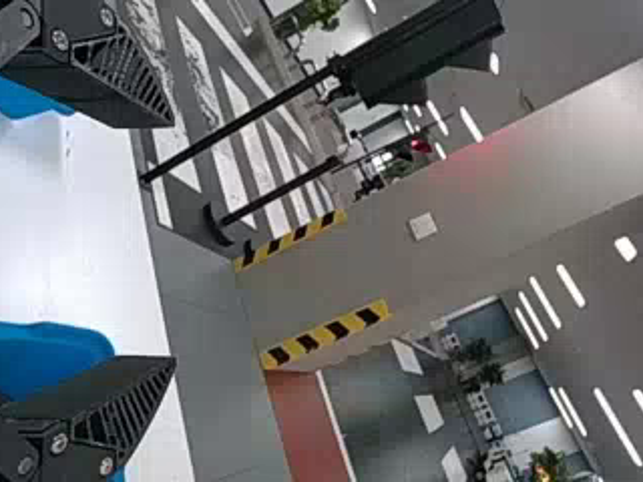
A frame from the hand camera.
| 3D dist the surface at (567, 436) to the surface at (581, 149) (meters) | 12.4 |
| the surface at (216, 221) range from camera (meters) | 2.8 |
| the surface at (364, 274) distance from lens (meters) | 2.4 |
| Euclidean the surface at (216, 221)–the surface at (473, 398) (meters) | 12.0 |
